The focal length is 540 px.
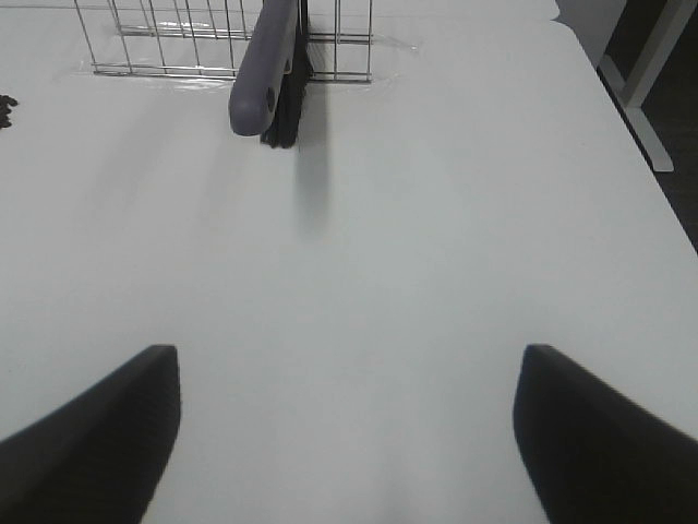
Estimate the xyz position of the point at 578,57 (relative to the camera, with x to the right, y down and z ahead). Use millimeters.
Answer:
(268, -217, 643)

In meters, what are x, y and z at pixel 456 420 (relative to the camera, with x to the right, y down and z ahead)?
(0.069, 0.114, 0.350)

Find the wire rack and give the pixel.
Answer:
(164, 44)

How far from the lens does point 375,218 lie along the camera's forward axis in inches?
18.30

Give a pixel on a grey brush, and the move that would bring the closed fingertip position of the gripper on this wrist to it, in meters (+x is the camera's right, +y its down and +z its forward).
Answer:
(267,71), offset (-0.056, -0.148, 0.253)

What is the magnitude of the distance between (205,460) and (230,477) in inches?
0.75

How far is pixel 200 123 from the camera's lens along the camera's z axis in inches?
21.26

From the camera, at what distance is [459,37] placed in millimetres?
662

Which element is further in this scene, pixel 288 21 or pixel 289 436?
pixel 288 21

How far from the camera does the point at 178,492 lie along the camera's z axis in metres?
0.318

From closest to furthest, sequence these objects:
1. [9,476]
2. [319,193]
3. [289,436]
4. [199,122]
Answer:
[9,476] → [289,436] → [319,193] → [199,122]

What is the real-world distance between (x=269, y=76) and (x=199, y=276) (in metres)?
0.159

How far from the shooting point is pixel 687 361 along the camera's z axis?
38.4 cm

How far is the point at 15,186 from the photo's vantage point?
474mm

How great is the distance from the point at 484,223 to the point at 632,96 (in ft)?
4.087

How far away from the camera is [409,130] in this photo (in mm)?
545

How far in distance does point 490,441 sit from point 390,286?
131 millimetres

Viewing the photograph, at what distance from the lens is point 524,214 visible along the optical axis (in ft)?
1.557

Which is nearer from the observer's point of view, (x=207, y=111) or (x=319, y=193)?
(x=319, y=193)
